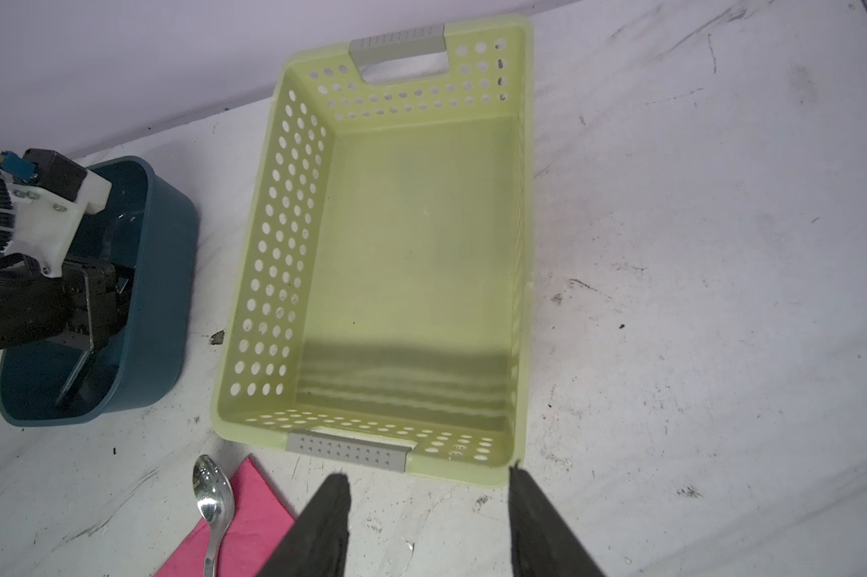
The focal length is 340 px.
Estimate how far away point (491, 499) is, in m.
0.254
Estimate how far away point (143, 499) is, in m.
0.331
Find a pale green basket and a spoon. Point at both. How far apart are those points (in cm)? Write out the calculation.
Pale green basket: pixel (373, 365), depth ≈ 29.8 cm
Spoon: pixel (211, 484), depth ≈ 29.3 cm
Difference in the image plane ≈ 16.8 cm
Depth difference = 29.8 − 29.3 = 0.5 cm
Straight-line distance = √(difference in the image plane² + depth difference²) = √(16.8² + 0.5²) = 16.8 cm
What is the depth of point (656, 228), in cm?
26.6
